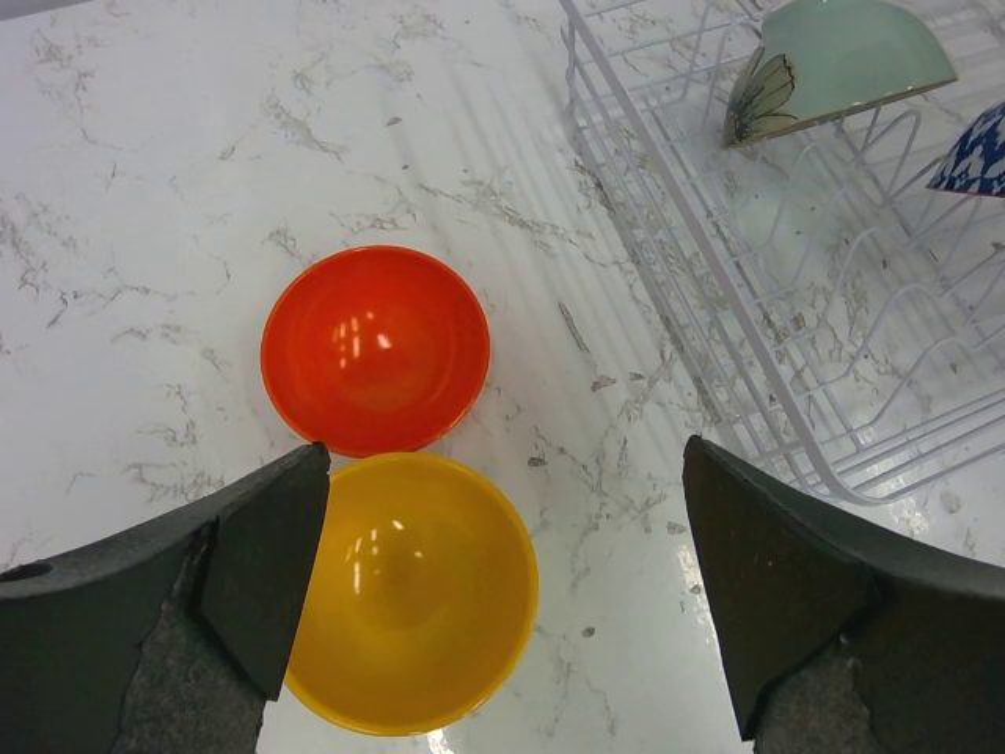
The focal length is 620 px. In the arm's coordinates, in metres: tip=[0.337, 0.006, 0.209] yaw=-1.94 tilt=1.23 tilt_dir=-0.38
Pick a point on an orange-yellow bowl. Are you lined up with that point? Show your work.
Orange-yellow bowl: at (420, 605)
Where the gripper would land if lowered straight down: (501, 523)
Gap right in the picture ≈ -0.038 m
Gap up in the picture ≈ -0.034 m
Picture right, in the arm's axes = (cos(yaw), sin(yaw)) = (cos(-1.94), sin(-1.94)) = (-0.361, -0.933)
Picture up, in the arm's axes = (-sin(yaw), cos(yaw)) = (0.933, -0.361)
Move = gap right * picture right + gap up * picture up = -0.038 * (-0.361, -0.933) + (-0.034) * (0.933, -0.361) = (-0.018, 0.048) m
New position = tip + move = (0.337, 0.006) + (-0.018, 0.048) = (0.319, 0.054) m
Length of the move = sqrt((-0.018)^2 + 0.048^2) = 0.051 m
Lined up (within 0.02 m)? 0.051 >= 0.02, so no
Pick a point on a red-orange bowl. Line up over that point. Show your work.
Red-orange bowl: at (374, 341)
Where the gripper would land if lowered straight down: (501, 523)
Gap right in the picture ≈ -0.069 m
Gap up in the picture ≈ 0.101 m
Picture right, in the arm's axes = (cos(yaw), sin(yaw)) = (cos(-1.94), sin(-1.94)) = (-0.361, -0.933)
Picture up, in the arm's axes = (-sin(yaw), cos(yaw)) = (0.933, -0.361)
Move = gap right * picture right + gap up * picture up = -0.069 * (-0.361, -0.933) + 0.101 * (0.933, -0.361) = (0.119, 0.028) m
New position = tip + move = (0.337, 0.006) + (0.119, 0.028) = (0.456, 0.034) m
Length of the move = sqrt(0.119^2 + 0.028^2) = 0.122 m
Lined up before moving (within 0.02 m)? 0.122 >= 0.02, so no
